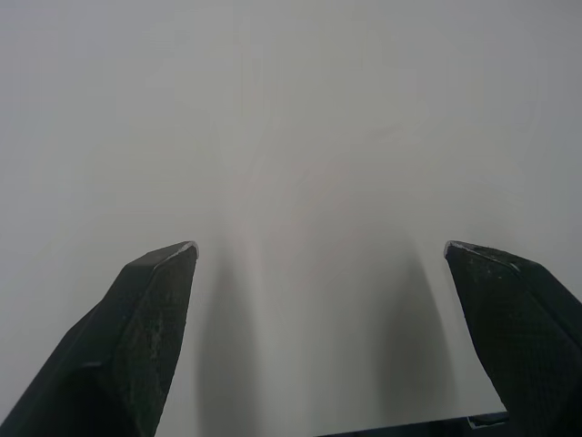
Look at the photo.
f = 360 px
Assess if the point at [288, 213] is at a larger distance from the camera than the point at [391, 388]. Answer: yes
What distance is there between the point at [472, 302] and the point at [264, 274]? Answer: about 63mm
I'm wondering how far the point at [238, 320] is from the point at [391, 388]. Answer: about 50mm
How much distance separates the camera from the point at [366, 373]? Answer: about 107mm
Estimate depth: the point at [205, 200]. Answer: about 132mm
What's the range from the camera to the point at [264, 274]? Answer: about 121mm
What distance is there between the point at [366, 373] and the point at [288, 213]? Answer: about 58mm
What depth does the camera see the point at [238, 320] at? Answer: about 115mm
